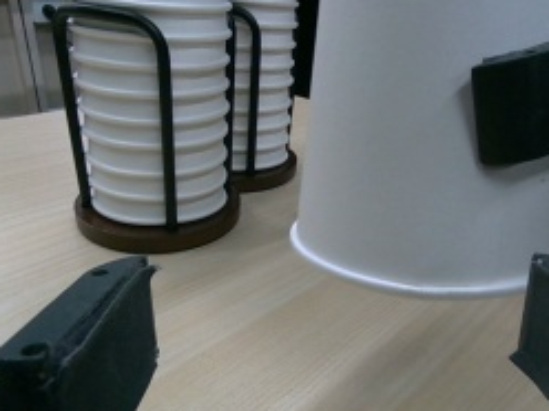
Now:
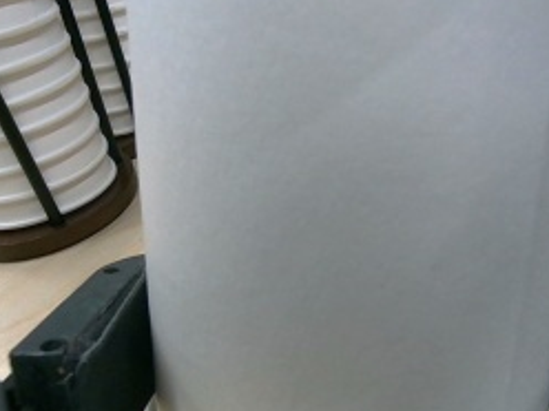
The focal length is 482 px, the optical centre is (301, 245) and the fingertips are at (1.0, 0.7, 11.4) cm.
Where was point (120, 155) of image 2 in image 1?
[231, 188]
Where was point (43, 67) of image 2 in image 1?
[205, 100]
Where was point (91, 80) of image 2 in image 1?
[231, 120]
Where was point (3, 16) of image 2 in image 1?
[194, 55]
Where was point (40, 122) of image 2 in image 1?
[189, 142]
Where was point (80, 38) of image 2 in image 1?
[233, 85]
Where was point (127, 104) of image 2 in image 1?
[247, 146]
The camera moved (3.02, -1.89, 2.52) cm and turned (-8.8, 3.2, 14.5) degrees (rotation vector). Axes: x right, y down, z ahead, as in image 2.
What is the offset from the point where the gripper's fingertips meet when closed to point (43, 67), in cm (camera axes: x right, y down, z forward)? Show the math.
Same point in image 1: (205, 100)
Lens distortion: small
With the camera's turn undone = (205, 100) rotated by (8.8, -3.2, -14.5) degrees = (125, 48)
Parallax in x = 125 - 43 = 82 px
Pixels from centre = 125 - 301 = -176 px
Depth = (focal length · move right - pixels from centre · move ahead) / parallax = (482 · 3.02 - (-176) · 2.52) / 82 = (1455.64 - (-443.52)) / 82 = 1899.16 / 82 = 23.2 cm
Right of the camera ≈ -12.5 cm
Down from the camera ≈ -8.7 cm
From the fingertips = (right, down, depth) - fingertips = (-12.5, -8.7, 23.2) - (1.0, 0.7, 11.4) = (-13.5, -9.4, 11.8) cm
Between the fingers? no
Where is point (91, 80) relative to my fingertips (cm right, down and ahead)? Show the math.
Same point in image 1: (231, 120)
Lens distortion: small
With the camera's turn undone = (231, 120) rotated by (8.8, -3.2, -14.5) degrees = (158, 63)
Parallax in x = 158 - 91 = 67 px
Pixels from centre = 158 - 301 = -143 px
Depth = (focal length · move right - pixels from centre · move ahead) / parallax = (482 · 3.02 - (-143) · 2.52) / 67 = (1455.64 - (-360.36)) / 67 = 1816 / 67 = 27.1 cm
Right of the camera = (x - centre x) · depth / focal length = (91 - 301) · 27.1 / 482 = -11.8 cm
Down from the camera = (y - centre y) · depth / focal length = (80 - 245) · 27.1 / 482 = -9.3 cm
From the fingertips = (right, down, depth) - fingertips = (-11.8, -9.3, 27.1) - (1.0, 0.7, 11.4) = (-12.8, -10.0, 15.7) cm
Between the fingers? no
